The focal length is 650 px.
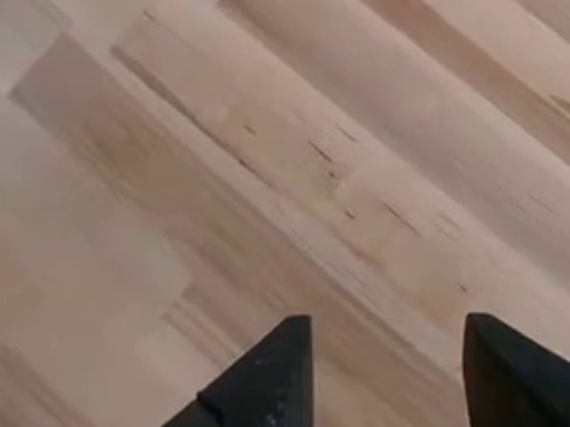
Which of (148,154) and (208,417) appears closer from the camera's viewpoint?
(208,417)

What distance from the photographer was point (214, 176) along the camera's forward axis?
288mm

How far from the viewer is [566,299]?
0.877 feet

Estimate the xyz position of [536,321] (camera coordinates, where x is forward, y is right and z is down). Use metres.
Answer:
(0.267, 0.106, 0.045)

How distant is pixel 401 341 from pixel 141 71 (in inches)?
6.43

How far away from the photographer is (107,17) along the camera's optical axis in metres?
0.30

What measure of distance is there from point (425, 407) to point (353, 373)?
33 mm

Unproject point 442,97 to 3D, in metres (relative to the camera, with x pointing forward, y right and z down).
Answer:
(0.284, 0.069, -0.050)

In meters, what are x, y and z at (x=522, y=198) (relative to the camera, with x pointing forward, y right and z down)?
(0.275, 0.102, -0.006)

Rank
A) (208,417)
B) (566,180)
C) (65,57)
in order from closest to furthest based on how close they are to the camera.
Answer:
(208,417)
(566,180)
(65,57)

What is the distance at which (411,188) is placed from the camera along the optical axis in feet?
0.92

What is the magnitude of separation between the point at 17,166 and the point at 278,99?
0.12m

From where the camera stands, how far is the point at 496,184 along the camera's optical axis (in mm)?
277

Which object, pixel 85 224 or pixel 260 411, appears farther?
pixel 85 224

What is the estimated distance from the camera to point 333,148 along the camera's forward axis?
0.935 ft

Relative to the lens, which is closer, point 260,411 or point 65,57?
point 260,411

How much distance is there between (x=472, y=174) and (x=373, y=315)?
0.07 metres

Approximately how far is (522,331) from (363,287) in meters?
0.07

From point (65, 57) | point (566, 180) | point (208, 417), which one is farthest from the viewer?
point (65, 57)

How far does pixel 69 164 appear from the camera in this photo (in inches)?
11.56

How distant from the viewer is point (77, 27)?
0.30m

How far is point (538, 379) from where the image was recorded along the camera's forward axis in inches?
3.08

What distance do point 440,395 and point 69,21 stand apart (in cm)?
23.1
